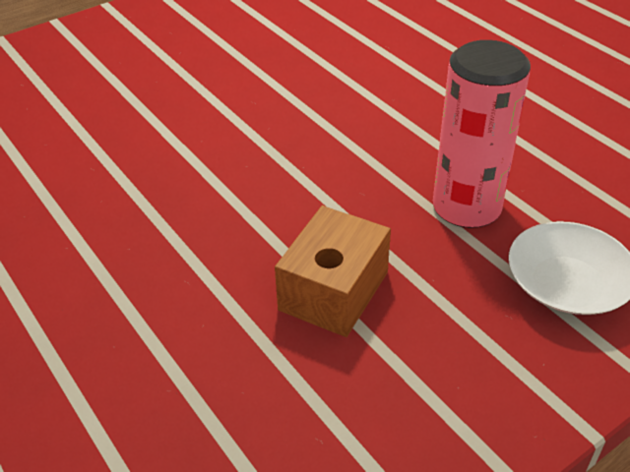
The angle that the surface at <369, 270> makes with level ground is 89 degrees.
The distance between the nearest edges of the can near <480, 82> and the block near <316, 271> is 68mm.
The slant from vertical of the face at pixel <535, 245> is 51 degrees.
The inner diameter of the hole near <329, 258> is 19mm.
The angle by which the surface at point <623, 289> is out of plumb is 48 degrees.
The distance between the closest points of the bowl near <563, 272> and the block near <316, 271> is 82mm.
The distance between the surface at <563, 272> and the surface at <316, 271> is 180mm.
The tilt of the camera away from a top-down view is 46 degrees.
